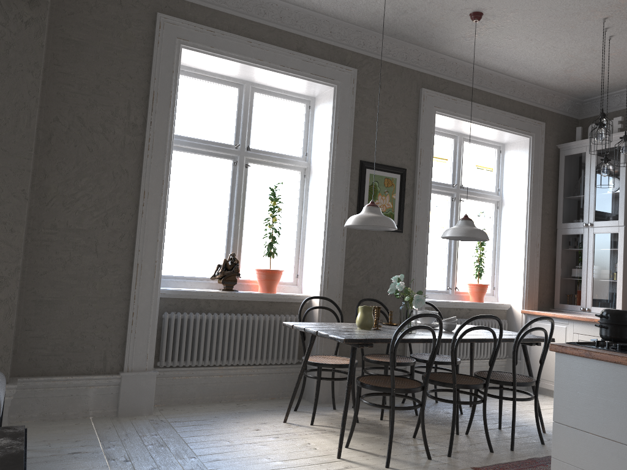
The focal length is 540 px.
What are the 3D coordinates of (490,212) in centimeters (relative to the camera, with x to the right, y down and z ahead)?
(317, -47, 1117)

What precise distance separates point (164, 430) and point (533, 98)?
5044mm

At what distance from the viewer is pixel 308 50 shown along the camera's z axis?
472cm

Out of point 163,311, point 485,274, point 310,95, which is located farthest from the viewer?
point 485,274

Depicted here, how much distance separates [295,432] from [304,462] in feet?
1.88

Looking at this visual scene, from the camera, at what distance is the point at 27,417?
359 centimetres

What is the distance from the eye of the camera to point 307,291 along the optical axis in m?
4.91

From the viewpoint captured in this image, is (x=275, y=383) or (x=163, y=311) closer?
(x=163, y=311)

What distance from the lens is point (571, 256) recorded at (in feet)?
19.6

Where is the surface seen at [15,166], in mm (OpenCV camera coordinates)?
(-2038, -437, 3441)

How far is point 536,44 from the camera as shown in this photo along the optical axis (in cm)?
491

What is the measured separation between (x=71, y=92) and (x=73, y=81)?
8 centimetres

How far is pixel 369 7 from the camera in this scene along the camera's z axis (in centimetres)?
444

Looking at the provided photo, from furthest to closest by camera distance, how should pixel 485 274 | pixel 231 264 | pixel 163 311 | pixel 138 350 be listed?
1. pixel 485 274
2. pixel 231 264
3. pixel 163 311
4. pixel 138 350

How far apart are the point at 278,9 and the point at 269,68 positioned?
1.64 feet

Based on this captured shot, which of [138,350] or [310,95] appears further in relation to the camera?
[310,95]

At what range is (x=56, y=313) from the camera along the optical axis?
3707 mm

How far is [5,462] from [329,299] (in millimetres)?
2744

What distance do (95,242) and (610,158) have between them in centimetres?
500

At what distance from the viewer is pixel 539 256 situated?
604 centimetres

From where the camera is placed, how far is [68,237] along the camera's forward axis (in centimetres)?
376

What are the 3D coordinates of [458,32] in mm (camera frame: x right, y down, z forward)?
(1068, -1786, 4773)

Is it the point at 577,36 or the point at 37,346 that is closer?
the point at 37,346
